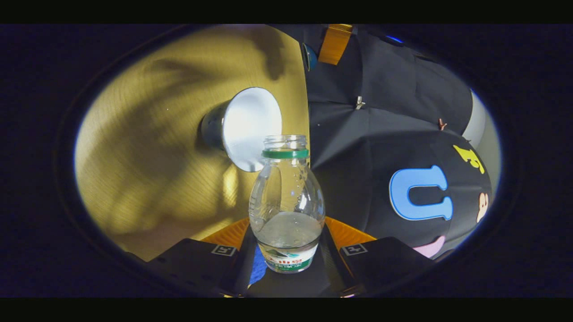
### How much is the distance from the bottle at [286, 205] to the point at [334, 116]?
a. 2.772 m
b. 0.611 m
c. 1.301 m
b

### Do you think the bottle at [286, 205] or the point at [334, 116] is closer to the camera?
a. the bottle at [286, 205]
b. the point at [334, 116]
a

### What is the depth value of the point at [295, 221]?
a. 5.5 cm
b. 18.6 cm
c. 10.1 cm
c

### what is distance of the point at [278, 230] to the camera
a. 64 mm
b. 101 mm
b

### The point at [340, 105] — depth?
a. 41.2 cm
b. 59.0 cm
b

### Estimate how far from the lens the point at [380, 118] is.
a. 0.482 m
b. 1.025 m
a

